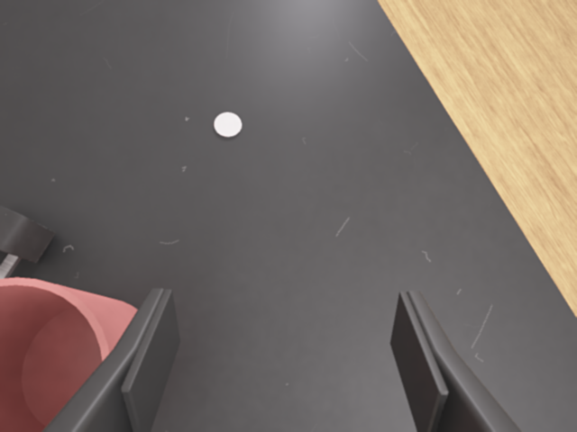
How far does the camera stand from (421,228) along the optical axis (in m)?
0.30

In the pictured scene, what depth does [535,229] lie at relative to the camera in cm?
114.8

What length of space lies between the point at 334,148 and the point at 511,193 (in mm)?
1078

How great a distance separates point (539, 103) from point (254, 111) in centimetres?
133.5

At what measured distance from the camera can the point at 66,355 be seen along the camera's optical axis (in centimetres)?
24.1

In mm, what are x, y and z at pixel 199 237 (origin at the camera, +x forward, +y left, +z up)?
(275, 63, -15)

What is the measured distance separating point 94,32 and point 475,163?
0.33 m

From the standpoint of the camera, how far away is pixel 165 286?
263 mm

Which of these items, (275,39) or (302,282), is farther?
(275,39)

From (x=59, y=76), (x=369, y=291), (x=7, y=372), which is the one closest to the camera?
(x=7, y=372)

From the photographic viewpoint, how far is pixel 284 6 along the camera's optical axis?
34.3 cm

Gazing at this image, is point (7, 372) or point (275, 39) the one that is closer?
point (7, 372)

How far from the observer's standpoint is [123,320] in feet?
0.65

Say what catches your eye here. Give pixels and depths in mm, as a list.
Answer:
- coin (227,124): 301 mm
- mug (50,346): 241 mm

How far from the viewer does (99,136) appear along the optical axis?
28.9 cm

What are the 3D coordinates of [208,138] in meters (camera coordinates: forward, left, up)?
(0.298, 0.062, 0.060)

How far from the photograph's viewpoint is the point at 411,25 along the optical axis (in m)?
1.32

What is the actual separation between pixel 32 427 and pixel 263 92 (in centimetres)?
27.1
